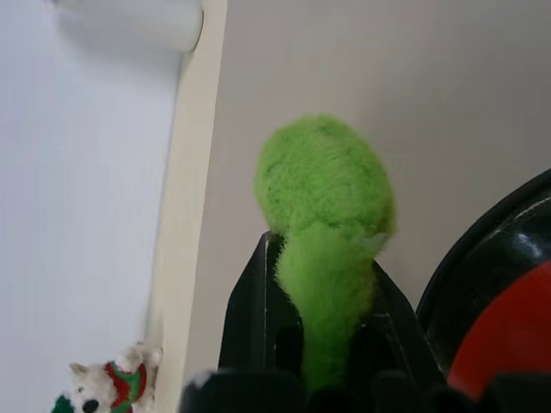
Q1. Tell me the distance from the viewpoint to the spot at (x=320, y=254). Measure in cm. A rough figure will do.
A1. 6 centimeters.

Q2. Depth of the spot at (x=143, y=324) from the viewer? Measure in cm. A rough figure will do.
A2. 55 centimeters.

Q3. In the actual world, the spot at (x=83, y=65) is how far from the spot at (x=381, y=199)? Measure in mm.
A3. 581 millimeters.

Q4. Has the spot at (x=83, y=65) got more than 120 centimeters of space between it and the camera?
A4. Nope.

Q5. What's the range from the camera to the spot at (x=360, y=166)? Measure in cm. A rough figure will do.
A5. 7 centimeters.

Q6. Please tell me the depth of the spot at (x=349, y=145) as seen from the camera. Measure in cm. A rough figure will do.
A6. 7 centimeters.

